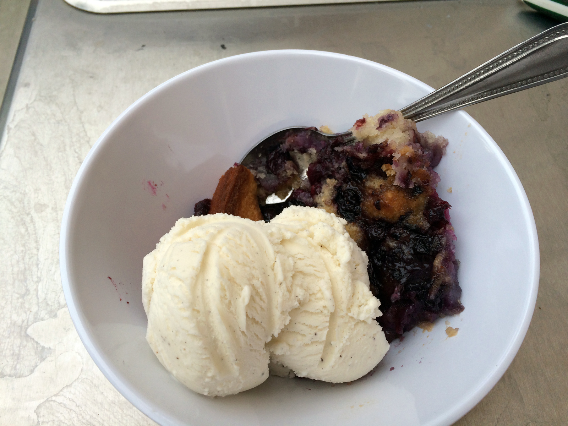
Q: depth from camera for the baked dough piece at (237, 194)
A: approx. 0.170 meters
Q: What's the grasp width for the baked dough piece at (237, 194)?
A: approx. 0.019 meters
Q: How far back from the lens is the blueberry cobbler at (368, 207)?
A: approx. 0.159 meters
